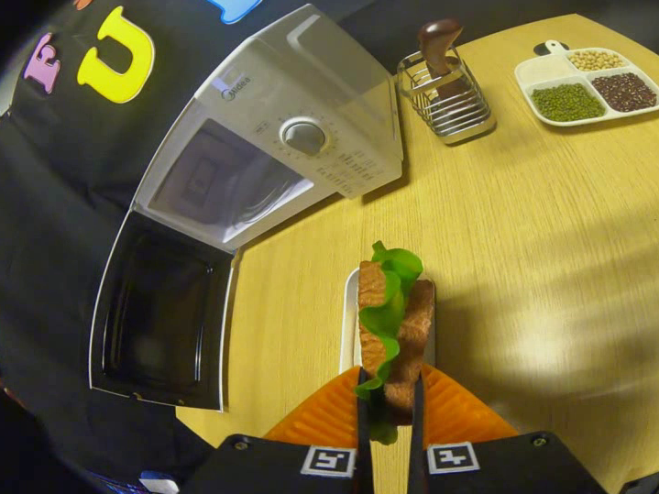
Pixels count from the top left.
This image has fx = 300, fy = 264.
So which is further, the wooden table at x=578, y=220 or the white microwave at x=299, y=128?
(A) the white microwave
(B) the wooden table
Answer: A
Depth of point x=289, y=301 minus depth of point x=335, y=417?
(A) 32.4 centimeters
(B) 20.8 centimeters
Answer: A
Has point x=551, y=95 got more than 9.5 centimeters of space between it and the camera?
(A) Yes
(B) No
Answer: A
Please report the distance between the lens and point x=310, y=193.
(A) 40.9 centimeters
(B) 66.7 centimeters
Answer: A
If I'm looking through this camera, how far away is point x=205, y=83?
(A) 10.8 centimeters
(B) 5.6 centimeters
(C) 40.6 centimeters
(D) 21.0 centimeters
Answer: D
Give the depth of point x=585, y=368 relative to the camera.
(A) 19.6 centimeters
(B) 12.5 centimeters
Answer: B
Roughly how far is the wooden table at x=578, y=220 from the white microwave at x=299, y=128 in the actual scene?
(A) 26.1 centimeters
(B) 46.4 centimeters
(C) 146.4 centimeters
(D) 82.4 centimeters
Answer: A
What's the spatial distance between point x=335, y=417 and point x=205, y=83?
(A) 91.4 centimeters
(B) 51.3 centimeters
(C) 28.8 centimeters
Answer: C
